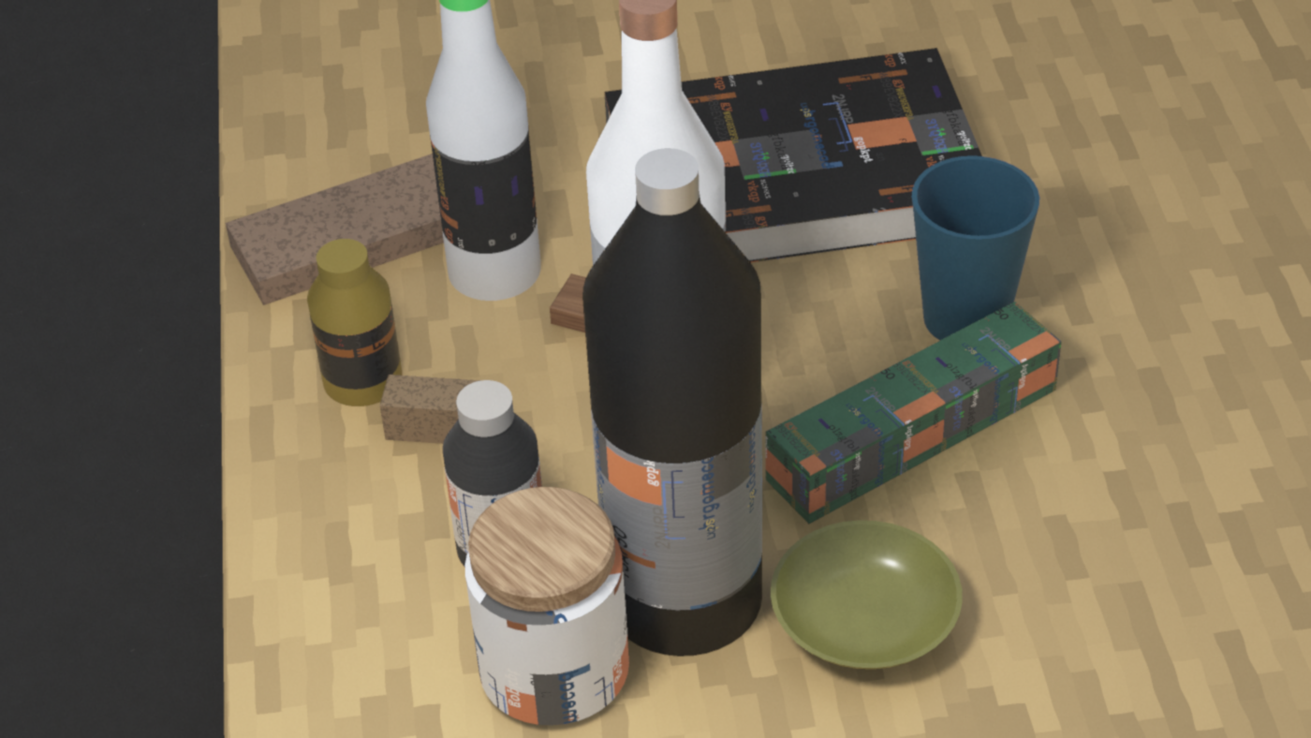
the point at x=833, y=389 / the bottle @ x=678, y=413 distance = 1 ft
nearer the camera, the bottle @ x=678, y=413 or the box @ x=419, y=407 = the bottle
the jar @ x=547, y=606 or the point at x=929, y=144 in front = the jar @ x=547, y=606
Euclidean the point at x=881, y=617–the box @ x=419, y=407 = 1 ft
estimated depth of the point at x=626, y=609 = 4 ft
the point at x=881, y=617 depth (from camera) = 4 ft
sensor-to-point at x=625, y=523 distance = 4 ft
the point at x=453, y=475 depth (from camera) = 4 ft
